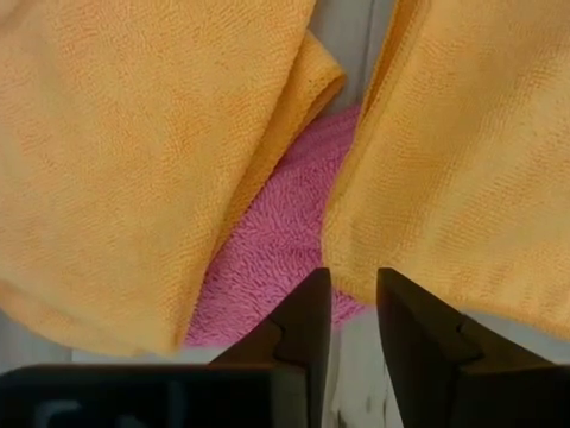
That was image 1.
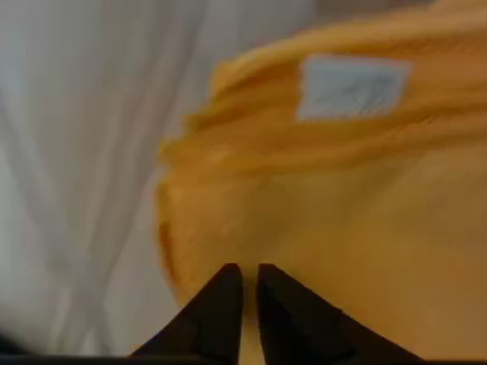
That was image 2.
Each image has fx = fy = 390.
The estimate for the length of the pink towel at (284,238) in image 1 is 11cm.
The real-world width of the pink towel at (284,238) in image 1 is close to 4cm.
